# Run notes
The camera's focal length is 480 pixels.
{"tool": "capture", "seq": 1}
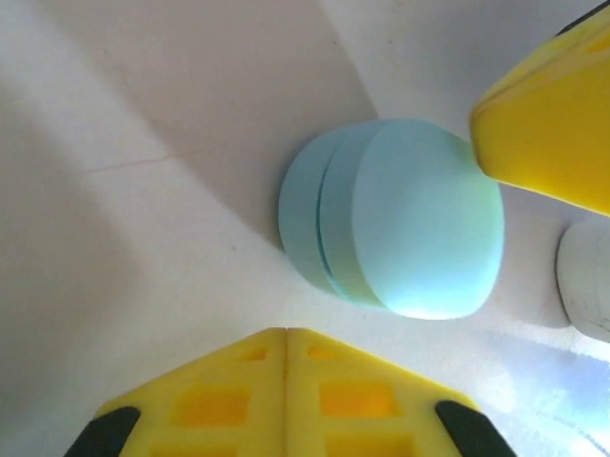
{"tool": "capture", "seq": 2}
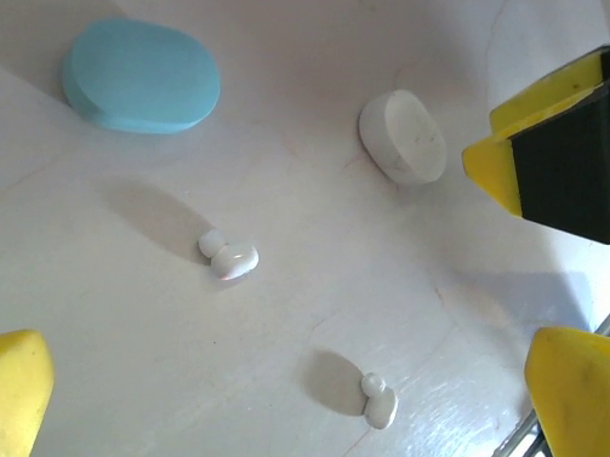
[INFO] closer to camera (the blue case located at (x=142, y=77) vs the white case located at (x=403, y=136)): the blue case
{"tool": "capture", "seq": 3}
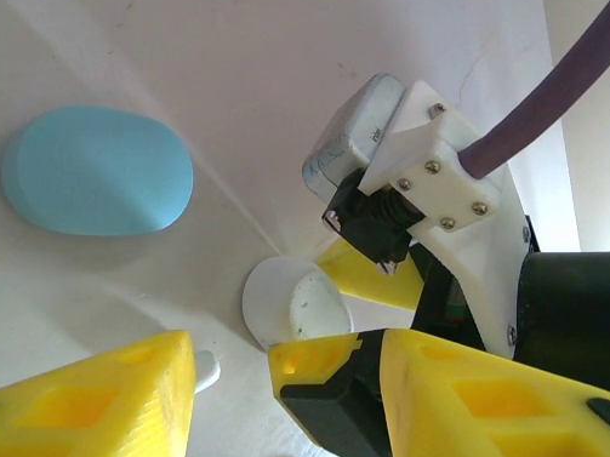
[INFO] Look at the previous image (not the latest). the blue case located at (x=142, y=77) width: 6 cm
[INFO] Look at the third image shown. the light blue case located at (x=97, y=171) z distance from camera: 15 cm
